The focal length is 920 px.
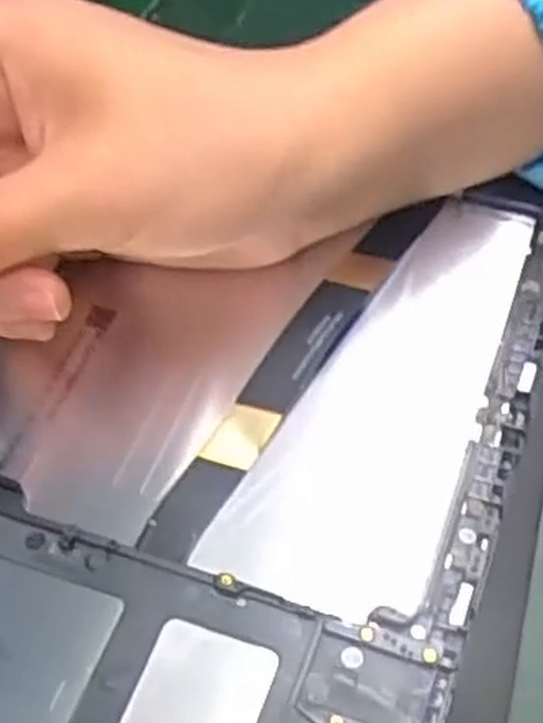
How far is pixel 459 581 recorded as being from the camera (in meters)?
0.204

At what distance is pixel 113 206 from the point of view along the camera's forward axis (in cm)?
21.5

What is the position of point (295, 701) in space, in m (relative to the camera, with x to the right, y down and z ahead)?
(0.005, 0.073, 0.189)

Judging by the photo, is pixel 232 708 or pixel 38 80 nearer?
pixel 232 708

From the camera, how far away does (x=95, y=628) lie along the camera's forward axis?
20.2cm

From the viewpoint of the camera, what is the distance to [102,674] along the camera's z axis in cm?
19.5

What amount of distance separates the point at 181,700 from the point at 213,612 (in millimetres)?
21

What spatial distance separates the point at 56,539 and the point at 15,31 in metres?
0.113

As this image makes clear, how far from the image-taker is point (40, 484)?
0.255 meters

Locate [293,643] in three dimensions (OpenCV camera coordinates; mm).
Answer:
(5, 62, 197)

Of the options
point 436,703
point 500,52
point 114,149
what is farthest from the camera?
point 500,52

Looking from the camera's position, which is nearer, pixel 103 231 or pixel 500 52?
pixel 103 231

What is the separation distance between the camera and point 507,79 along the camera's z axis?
0.248 meters

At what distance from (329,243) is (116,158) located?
7.6 centimetres

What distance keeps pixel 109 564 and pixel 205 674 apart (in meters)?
0.035

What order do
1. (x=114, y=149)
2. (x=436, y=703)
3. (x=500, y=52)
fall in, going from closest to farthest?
(x=436, y=703) < (x=114, y=149) < (x=500, y=52)

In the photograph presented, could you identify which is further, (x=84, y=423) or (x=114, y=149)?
(x=84, y=423)

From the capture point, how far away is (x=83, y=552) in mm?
212

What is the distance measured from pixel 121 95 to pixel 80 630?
11.9 centimetres

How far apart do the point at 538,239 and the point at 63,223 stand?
135mm

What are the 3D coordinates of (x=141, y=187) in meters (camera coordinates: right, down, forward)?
(-0.029, -0.038, 0.215)

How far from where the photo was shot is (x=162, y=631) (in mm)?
201

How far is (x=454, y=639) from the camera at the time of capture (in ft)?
0.646
